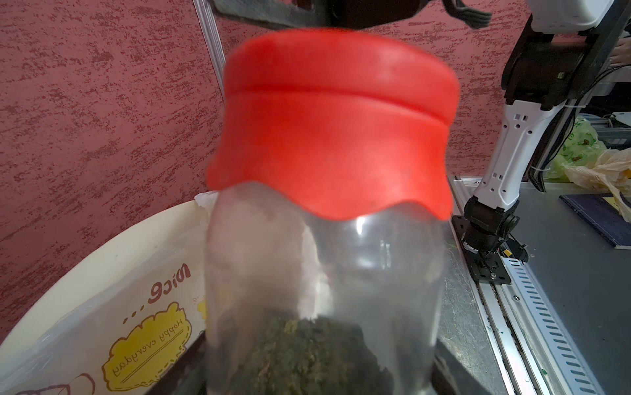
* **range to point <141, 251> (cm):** 26.6
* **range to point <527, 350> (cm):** 38.6
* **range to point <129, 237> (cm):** 25.8
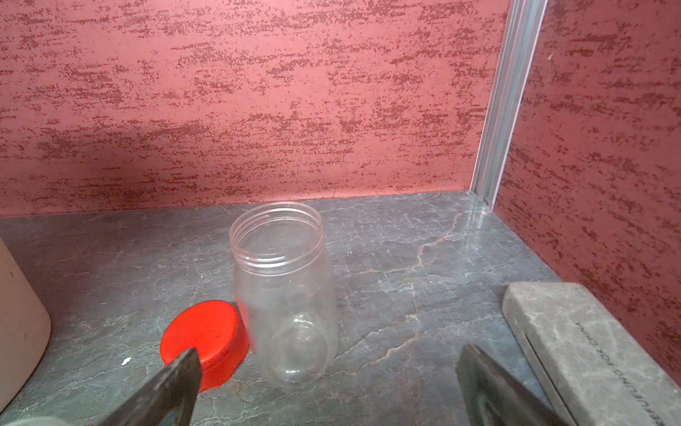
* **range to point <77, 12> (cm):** 35.5
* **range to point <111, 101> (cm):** 41.3
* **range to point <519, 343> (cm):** 24.7
